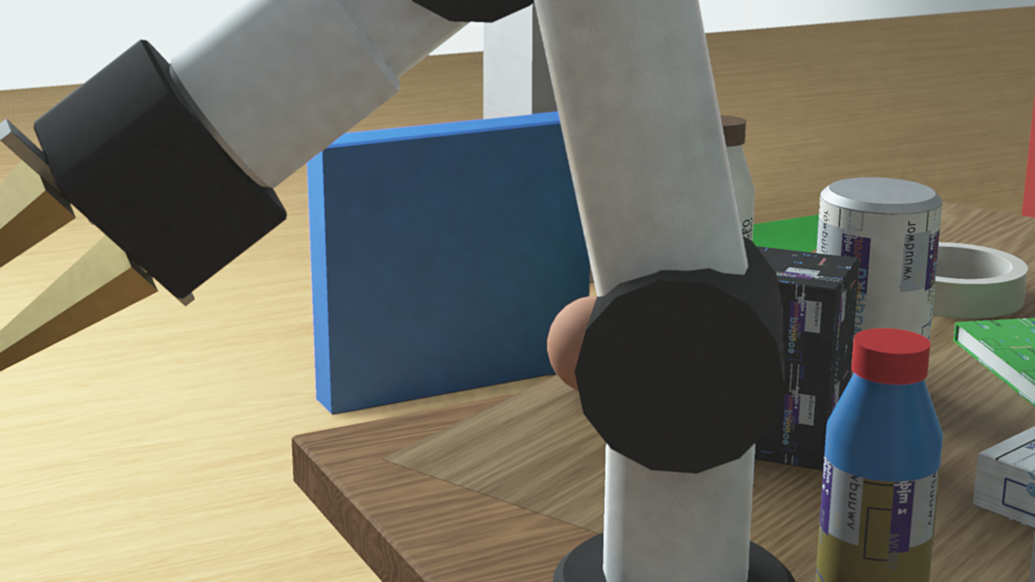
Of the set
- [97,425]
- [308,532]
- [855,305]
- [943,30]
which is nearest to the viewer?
[855,305]

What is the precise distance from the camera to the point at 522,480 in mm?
806

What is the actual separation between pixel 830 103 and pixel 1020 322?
12.879 feet

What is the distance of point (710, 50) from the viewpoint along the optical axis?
5.716m

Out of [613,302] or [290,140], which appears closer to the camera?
[613,302]

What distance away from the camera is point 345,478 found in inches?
31.83

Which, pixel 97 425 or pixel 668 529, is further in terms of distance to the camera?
pixel 97 425

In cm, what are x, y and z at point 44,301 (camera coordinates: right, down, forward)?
(-20.1, 0.4, 67.5)

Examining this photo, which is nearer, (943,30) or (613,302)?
(613,302)

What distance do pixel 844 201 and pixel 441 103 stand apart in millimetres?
3995

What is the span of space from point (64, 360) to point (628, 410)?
228.9 cm

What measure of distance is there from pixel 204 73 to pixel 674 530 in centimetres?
25.5

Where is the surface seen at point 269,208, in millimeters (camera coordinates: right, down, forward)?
(-102, -34, 657)

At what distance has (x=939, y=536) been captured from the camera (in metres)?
0.750

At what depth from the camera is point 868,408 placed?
63.1 cm

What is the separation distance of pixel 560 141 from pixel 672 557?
1958mm

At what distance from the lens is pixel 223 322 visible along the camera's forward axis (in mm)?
2901

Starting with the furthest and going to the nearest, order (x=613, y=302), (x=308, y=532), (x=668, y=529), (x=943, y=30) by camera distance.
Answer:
1. (x=943, y=30)
2. (x=308, y=532)
3. (x=668, y=529)
4. (x=613, y=302)

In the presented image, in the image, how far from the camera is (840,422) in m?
0.640

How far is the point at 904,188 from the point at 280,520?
1416mm

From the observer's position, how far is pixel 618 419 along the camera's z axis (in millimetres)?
580

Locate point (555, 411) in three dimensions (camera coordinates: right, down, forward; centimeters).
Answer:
(2.1, 6.8, 89.3)

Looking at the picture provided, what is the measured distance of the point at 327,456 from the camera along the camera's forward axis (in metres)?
0.834
